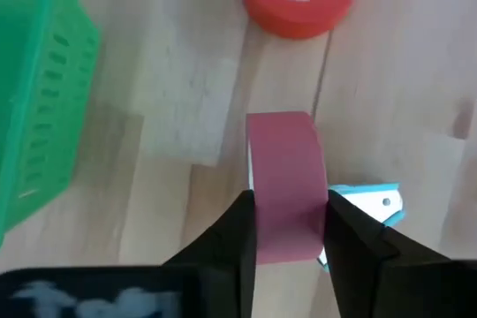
(1) What is the true 3D distance from the green basket at column 41, row 31 to the red tape roll at column 286, row 160? Tell me briefly.
Solution: Roughly 10.2 centimetres.
(2) how long is the red tape roll at column 286, row 160
Answer in a sentence.
Solution: I make the red tape roll at column 286, row 160 about 5.6 centimetres.
(3) What distance separates the green basket from the camera? Answer in a sentence.
Solution: I'd estimate 10.5 centimetres.
(4) How much is the width of the red tape roll at column 286, row 160? Tell me briefly.
Solution: Somewhere near 2.4 centimetres.
